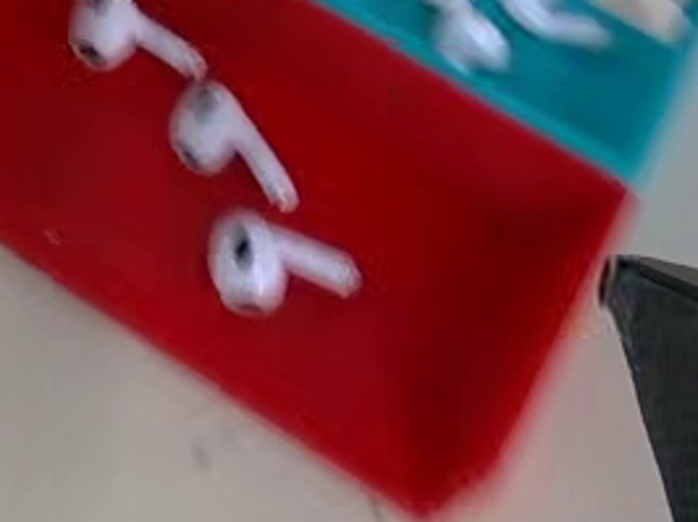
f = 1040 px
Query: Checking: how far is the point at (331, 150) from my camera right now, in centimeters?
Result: 24.7 cm.
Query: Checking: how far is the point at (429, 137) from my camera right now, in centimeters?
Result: 24.2 cm.
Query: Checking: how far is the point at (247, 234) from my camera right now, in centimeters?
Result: 21.7 cm.
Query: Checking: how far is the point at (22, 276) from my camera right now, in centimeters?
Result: 22.5 cm.
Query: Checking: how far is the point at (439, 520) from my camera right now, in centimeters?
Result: 22.1 cm.
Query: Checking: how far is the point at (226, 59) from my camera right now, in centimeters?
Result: 24.6 cm.
